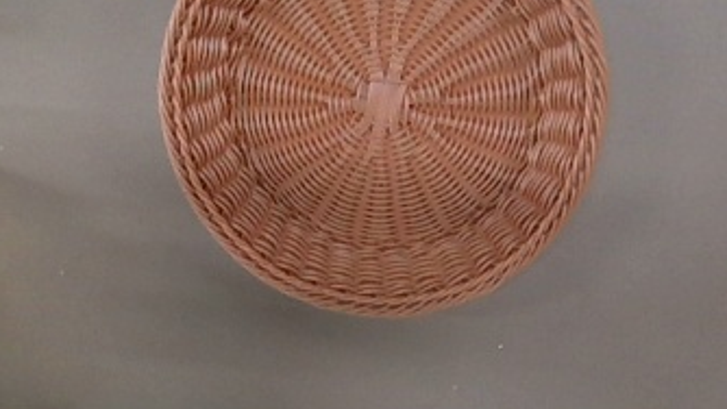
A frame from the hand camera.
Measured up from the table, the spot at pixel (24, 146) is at 0.0 centimeters.
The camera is 61.3 centimeters above the table.
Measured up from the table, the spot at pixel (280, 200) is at 1.6 centimeters.
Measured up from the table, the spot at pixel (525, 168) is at 1.6 centimeters.
